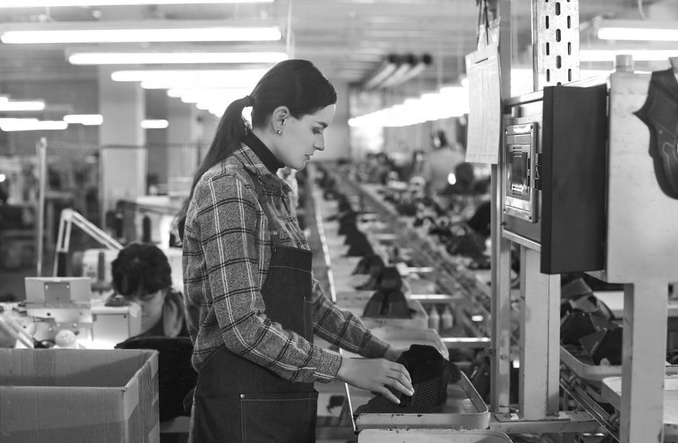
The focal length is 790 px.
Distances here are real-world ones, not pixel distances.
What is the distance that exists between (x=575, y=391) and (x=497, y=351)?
43 cm

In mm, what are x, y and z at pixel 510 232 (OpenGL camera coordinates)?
(444, -30, -2051)

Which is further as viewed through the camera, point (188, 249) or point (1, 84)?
point (1, 84)

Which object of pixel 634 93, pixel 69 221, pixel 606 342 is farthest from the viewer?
pixel 69 221

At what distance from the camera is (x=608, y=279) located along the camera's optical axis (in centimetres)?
152

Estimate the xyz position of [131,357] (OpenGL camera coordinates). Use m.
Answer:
(-0.49, -0.32, -1.85)

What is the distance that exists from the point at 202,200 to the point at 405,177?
14.0 m

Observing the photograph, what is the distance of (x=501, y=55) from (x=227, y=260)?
0.98m

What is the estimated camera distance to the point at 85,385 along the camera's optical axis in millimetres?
1882

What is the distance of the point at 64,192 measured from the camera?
15.7 meters

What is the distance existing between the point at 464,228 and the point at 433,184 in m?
6.27

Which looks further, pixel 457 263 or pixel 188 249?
pixel 457 263

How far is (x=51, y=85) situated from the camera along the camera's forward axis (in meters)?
25.4

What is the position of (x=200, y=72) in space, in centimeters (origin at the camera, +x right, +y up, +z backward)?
(-129, 139, -735)

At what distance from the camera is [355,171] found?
63.1ft

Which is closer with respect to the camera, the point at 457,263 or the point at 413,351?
the point at 413,351

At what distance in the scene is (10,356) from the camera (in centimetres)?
185

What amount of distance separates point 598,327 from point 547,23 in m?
1.27

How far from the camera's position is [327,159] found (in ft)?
87.5

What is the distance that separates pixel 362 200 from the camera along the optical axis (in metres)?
12.1

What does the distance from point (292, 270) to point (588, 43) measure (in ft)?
16.1

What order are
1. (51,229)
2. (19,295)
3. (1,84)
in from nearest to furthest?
(19,295)
(51,229)
(1,84)

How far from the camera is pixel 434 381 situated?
1.97m
